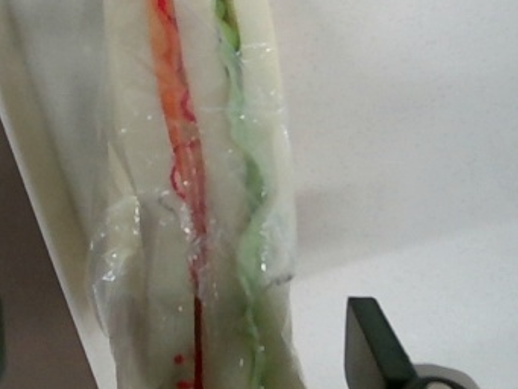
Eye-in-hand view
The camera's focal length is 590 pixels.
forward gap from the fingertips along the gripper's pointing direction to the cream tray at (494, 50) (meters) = 0.060
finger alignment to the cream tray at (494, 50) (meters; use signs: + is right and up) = [+0.111, +0.067]
